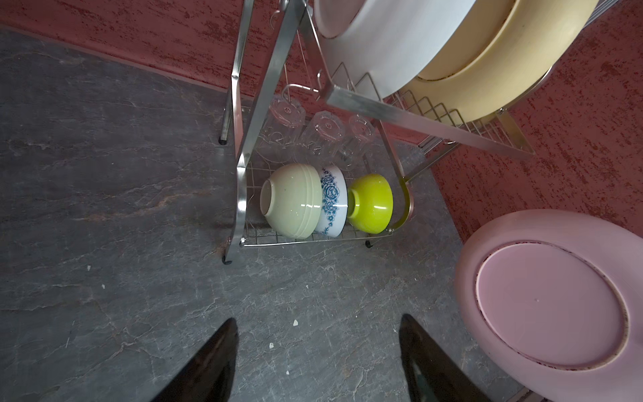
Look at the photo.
In reality, the cream-green bowl @ (x=291, y=191) is 9.5 centimeters wide.
The dish rack @ (x=460, y=133) sits 19.0 centimeters from the camera.
